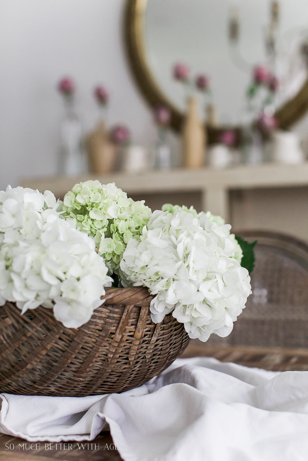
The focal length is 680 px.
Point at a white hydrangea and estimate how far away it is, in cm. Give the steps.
Position in the image: (189, 271)
Edge pixels: (148, 224), (232, 324)
Apparent size = sqrt((232 - 148)**2 + (324 - 224)**2) = 131 px
True size ~ 18.5 cm
Depth = focal length * true size / apparent size = 680 * 18.5 / 131 = 96.0 cm
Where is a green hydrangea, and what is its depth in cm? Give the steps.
Position in the image: (105, 217)
Edge pixels: (74, 185), (128, 241)
Apparent size = sqrt((128 - 74)**2 + (241 - 185)**2) = 78 px
True size ~ 11.4 cm
Depth = focal length * true size / apparent size = 680 * 11.4 / 78 = 99.4 cm
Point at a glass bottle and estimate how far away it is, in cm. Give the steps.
Position in the image: (71, 141)
Edge pixels: (69, 94), (73, 175)
Apparent size = sqrt((73 - 69)**2 + (175 - 94)**2) = 81 px
True size ~ 26.6 cm
Depth = focal length * true size / apparent size = 680 * 26.6 / 81 = 223.3 cm
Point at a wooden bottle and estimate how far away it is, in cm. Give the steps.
Position in the image: (193, 138)
Edge pixels: (192, 97), (193, 167)
Apparent size = sqrt((193 - 192)**2 + (167 - 97)**2) = 70 px
True size ~ 21.2 cm
Depth = focal length * true size / apparent size = 680 * 21.2 / 70 = 205.9 cm
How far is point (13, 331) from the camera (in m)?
0.936
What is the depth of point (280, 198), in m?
2.162
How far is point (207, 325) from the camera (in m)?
0.969
